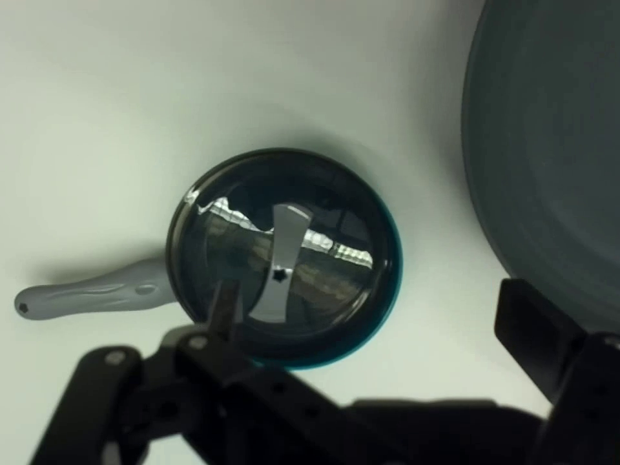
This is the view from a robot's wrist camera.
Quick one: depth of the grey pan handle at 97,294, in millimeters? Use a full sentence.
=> Measured from the camera, the grey pan handle at 97,294 is 247 mm away.
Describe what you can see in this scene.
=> A small pan with a see-through lid and a grey handle sits on a white surface. Part of a large, round, dark grey item is visible on the right. Black gripper parts show along the bottom of the view.
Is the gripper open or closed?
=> The gripper is open.
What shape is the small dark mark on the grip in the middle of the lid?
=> Star
